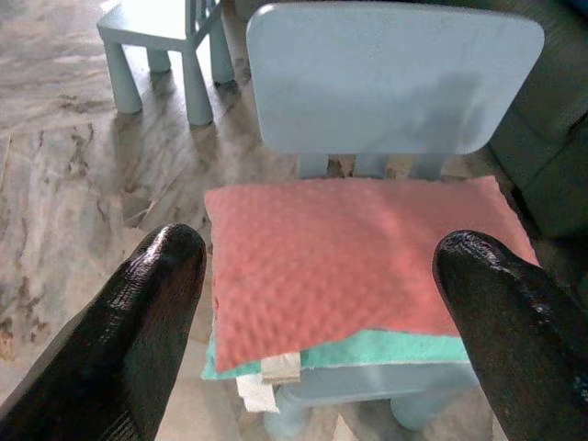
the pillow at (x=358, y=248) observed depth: 45.5 cm.
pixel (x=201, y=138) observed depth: 122.8 cm.
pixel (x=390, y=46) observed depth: 44.4 cm.
